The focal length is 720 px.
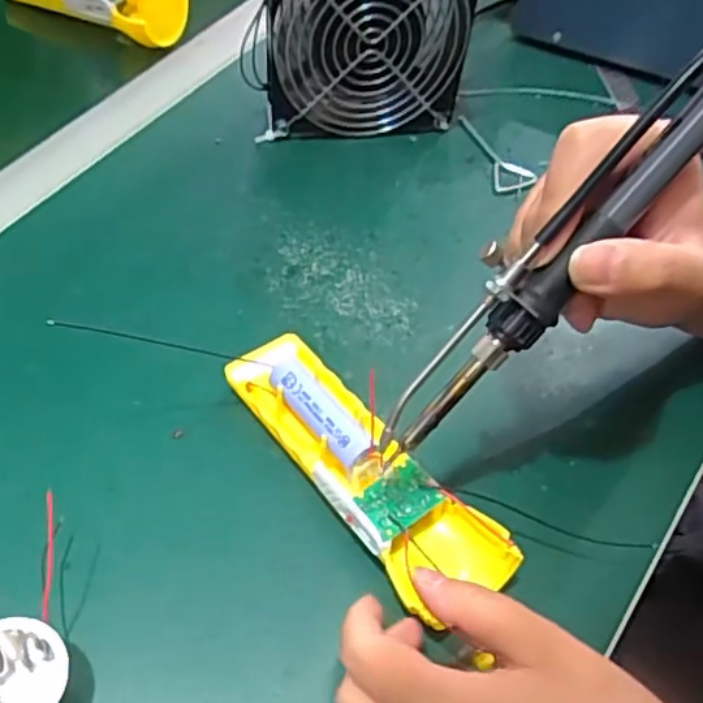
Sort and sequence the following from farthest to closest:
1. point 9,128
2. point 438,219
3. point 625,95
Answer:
point 9,128 > point 625,95 > point 438,219

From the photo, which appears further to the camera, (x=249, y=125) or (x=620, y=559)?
(x=249, y=125)

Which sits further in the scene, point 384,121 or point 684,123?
point 384,121

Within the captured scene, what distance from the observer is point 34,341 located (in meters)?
0.374

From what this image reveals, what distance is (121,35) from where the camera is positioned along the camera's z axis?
582 mm

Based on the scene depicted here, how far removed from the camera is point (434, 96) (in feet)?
1.639

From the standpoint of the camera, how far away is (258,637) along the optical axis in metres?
0.290

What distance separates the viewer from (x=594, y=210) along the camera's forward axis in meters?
0.268

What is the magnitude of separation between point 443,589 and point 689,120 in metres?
0.178

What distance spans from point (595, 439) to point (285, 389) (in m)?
0.157

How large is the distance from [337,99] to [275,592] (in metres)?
0.318

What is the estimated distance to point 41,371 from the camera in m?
0.365

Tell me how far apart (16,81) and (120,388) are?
886 millimetres

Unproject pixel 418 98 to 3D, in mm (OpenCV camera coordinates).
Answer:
(40, -156, 497)

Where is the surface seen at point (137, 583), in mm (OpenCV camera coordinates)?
(-96, 104, 304)

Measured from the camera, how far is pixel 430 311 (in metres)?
0.414

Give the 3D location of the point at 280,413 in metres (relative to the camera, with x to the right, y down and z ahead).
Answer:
(-0.035, 0.031, 0.351)

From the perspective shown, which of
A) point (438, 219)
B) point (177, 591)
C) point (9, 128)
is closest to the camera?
point (177, 591)

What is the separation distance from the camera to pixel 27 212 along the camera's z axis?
0.445 metres

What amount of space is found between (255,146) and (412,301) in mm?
164

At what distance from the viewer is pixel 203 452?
34.9cm

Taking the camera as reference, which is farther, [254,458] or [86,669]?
[254,458]

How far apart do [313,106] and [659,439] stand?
0.945 ft
